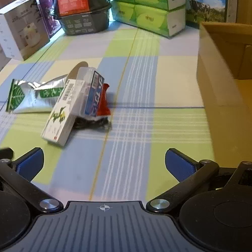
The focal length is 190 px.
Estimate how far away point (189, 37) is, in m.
0.49
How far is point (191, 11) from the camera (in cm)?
49.2
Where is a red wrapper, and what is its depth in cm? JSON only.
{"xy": [103, 104], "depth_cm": 35.0}
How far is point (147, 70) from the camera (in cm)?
41.7
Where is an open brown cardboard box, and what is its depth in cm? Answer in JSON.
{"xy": [231, 86], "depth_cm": 17.1}
